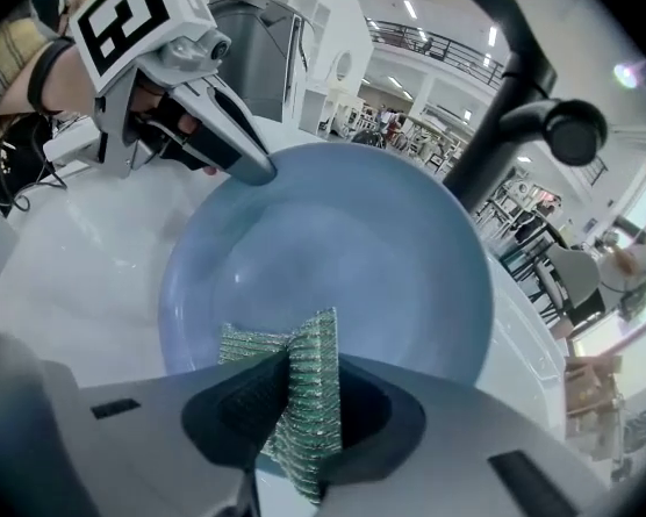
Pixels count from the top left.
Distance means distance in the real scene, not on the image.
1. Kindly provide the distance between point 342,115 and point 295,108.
About 7.5 feet.
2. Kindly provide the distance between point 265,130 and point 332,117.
About 10.5 feet.
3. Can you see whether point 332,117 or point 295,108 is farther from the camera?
Point 332,117.
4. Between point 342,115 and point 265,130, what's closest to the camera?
Point 265,130.
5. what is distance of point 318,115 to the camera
About 7.0 feet.
